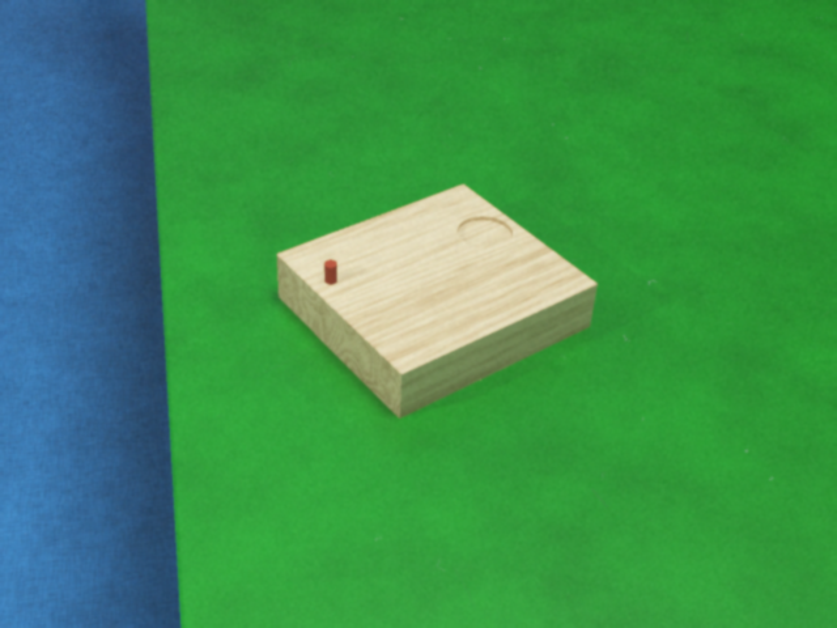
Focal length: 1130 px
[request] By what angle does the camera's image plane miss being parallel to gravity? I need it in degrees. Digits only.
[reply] 39
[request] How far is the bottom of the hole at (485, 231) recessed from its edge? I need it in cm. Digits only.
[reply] 0.3
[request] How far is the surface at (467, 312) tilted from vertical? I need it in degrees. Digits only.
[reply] 90
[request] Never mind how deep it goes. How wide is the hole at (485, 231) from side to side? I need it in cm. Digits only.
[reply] 3.5
